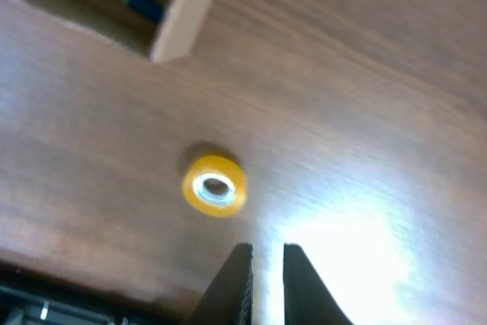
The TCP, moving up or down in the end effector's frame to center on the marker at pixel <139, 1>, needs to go 5.3 cm up.
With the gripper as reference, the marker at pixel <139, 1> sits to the left.
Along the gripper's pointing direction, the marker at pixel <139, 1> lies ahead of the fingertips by 22.7 cm.
